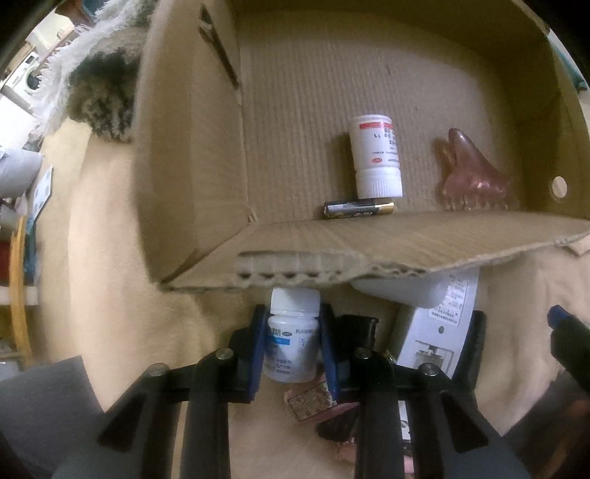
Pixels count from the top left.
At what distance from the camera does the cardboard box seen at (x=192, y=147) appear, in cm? Depth: 5.2 centimetres.
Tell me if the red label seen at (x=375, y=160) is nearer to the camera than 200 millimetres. Yes.
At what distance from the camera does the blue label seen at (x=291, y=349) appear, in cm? Looks like 9.8 centimetres.
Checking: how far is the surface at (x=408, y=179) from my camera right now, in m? The camera is 0.127 metres from the surface at (x=408, y=179).
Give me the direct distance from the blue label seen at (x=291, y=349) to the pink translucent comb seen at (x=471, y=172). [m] About 0.172 metres.
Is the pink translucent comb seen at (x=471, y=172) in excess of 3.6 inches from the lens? Yes.
